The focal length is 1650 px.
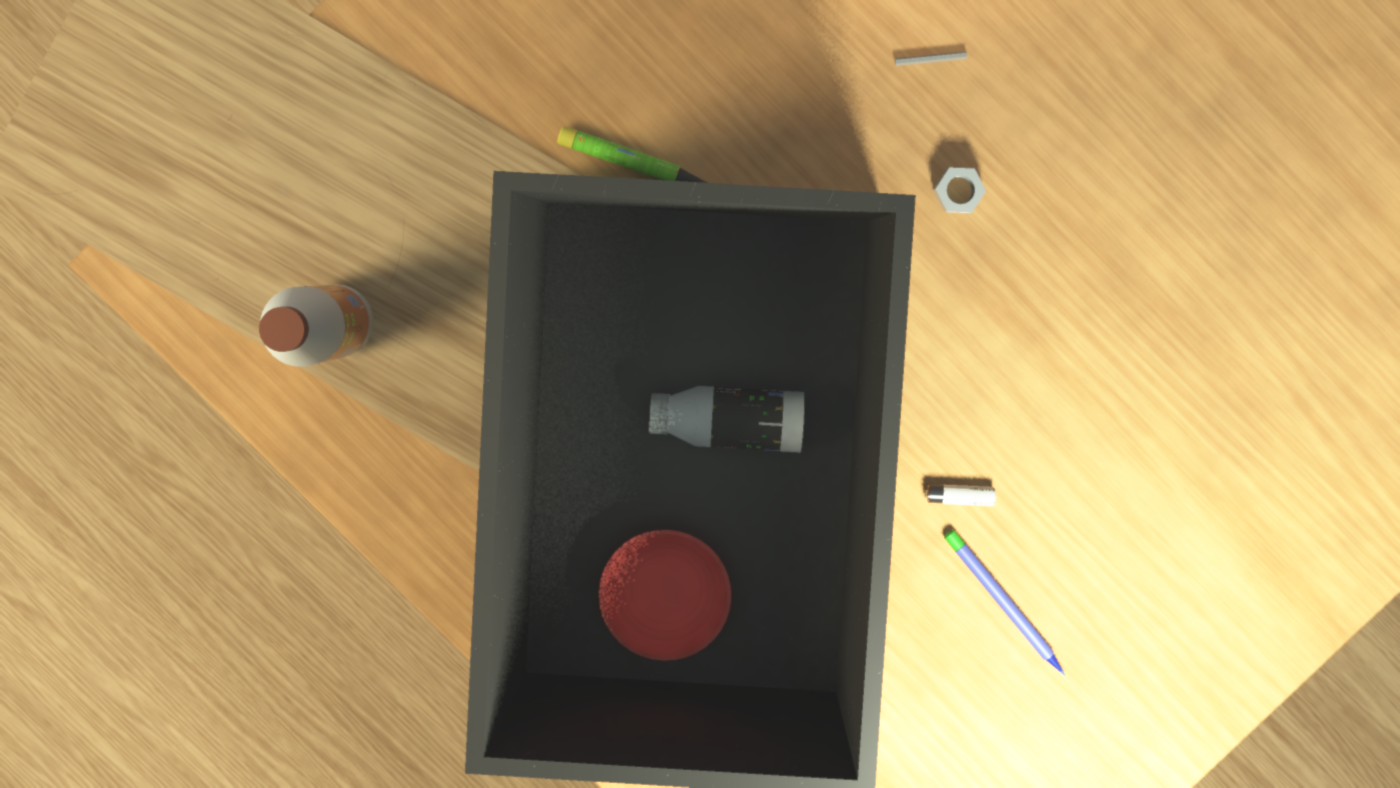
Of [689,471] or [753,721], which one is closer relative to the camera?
[753,721]

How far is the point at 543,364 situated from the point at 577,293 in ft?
0.195

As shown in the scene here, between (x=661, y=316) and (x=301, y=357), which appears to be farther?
(x=661, y=316)

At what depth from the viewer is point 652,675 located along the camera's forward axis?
4.136 feet

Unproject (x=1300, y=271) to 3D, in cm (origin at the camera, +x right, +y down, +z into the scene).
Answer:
(44.8, -9.1, 123.3)

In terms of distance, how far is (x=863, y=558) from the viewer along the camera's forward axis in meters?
1.096

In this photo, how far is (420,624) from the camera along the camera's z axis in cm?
194.3

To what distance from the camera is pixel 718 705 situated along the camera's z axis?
3.938ft

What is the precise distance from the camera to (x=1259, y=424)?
1.243 m

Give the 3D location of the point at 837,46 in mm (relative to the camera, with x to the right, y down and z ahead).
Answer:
(102, -258, 1226)

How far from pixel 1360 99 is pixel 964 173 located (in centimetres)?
29.9

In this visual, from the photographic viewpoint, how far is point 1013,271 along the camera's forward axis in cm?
123.7

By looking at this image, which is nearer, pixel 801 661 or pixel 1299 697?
pixel 801 661

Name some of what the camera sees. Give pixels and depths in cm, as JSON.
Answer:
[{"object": "nut", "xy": [973, 182], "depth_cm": 121.5}, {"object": "bowl", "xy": [665, 595], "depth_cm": 125.2}]

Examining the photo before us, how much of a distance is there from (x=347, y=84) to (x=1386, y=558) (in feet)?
2.818

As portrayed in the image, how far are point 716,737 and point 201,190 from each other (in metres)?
0.559

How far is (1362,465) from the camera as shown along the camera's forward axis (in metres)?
1.244

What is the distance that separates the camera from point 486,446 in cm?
103.0
